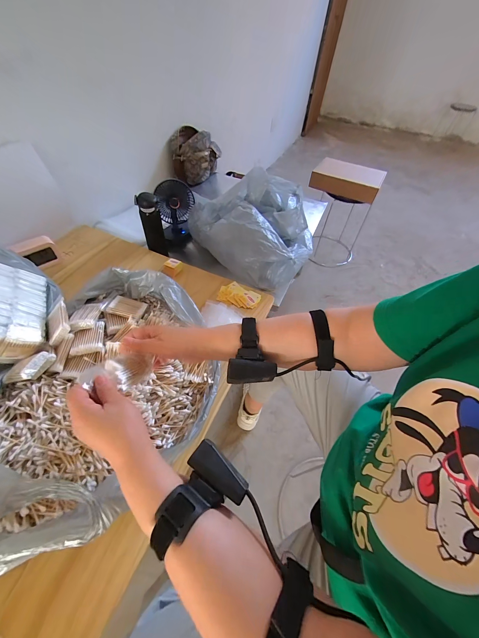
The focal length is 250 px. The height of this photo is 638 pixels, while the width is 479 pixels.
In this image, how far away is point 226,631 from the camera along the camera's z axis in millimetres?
186

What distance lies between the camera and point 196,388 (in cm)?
51.5

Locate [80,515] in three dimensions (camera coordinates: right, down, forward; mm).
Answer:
(-226, 280, 349)

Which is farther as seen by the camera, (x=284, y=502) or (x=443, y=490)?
(x=284, y=502)

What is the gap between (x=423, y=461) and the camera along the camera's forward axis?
0.709 feet

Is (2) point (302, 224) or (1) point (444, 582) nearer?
(1) point (444, 582)

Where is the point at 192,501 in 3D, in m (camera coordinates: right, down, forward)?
(-0.046, 0.178, 0.239)

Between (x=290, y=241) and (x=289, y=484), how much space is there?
0.884 meters

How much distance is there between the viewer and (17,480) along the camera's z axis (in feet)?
1.018

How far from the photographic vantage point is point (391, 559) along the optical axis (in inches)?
7.66

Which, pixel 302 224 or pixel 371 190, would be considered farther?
pixel 371 190

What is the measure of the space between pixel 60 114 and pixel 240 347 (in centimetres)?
126.5

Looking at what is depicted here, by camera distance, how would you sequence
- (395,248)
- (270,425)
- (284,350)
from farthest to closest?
(395,248)
(270,425)
(284,350)

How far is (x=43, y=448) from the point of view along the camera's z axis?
395mm

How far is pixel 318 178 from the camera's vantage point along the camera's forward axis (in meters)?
1.332

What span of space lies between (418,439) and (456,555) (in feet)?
0.285

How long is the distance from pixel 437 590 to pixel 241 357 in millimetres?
259

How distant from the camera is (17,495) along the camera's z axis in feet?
0.977

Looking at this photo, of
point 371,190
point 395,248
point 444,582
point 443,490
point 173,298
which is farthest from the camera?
point 395,248

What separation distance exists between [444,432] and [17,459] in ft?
1.853

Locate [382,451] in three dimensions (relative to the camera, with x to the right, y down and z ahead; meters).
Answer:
(0.174, 0.161, 0.297)

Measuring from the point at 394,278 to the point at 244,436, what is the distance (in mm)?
1274

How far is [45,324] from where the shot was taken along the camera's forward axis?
49.7cm
